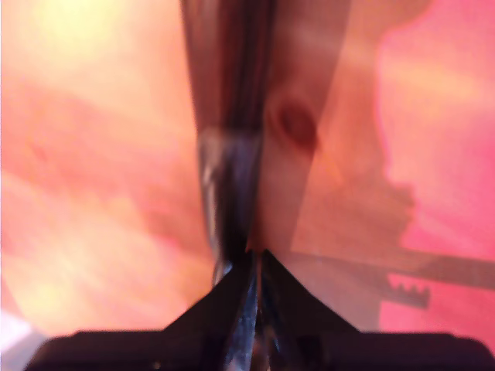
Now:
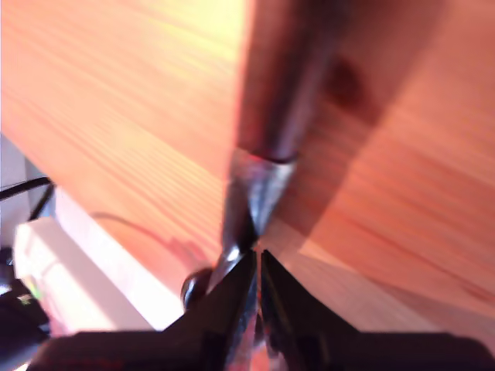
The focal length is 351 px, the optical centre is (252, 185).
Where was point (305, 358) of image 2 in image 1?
on the gripper
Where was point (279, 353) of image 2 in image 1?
on the gripper
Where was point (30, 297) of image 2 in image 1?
out of view
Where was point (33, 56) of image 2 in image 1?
out of view
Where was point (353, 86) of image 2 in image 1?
moved
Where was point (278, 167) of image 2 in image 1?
moved
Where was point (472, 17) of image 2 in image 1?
out of view
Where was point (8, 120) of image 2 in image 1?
out of view
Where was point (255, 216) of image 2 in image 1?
moved
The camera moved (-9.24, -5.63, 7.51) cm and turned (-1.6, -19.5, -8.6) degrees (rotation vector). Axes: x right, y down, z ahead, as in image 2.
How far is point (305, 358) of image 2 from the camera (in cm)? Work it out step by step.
Same point in image 1: it moves with the camera, so can't triangulate
Depth by eye ≈ 6.5 cm
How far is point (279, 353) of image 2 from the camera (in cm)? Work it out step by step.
Same point in image 1: it moves with the camera, so can't triangulate
Depth by eye ≈ 9.1 cm
